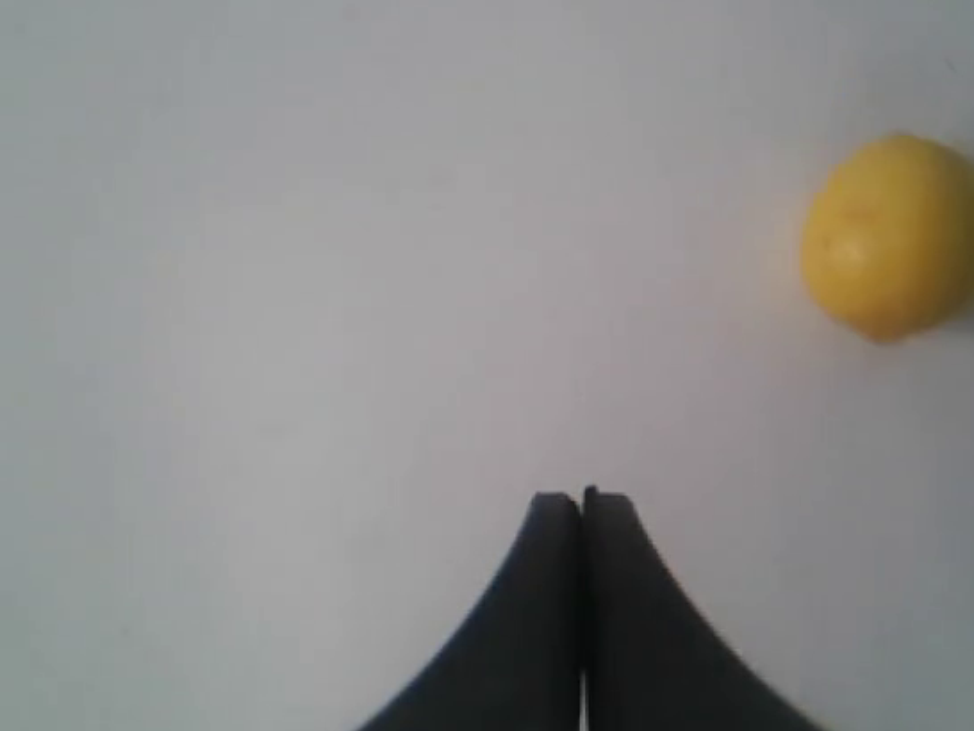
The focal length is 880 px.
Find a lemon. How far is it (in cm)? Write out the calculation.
Location: (898, 234)
Endpoints: (848, 325), (955, 152)
Span in the image = sqrt((955 - 848)**2 + (325 - 152)**2) = 203 px
True span ~ 5.7 cm
Depth = focal length * true span / span in the image = 880 * 5.7 / 203 = 24.7 cm
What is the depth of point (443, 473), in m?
0.294
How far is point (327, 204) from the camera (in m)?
0.306
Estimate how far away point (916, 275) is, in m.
0.240
